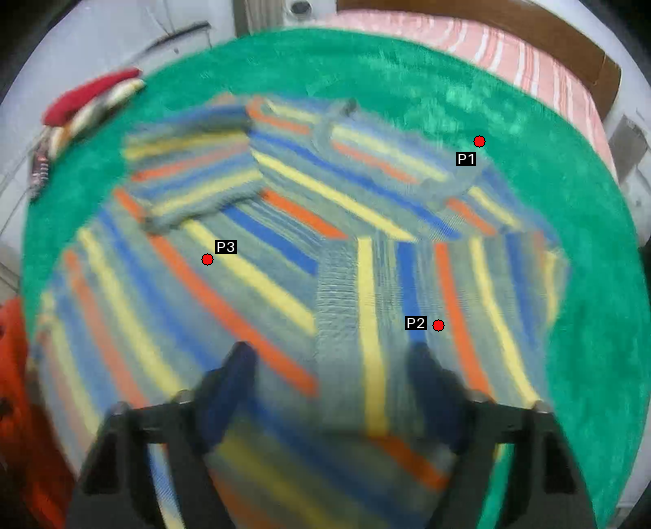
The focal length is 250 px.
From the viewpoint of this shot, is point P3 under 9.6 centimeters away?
nope
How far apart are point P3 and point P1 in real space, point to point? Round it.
32 centimeters
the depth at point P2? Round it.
13 centimeters
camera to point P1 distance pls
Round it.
23 centimeters
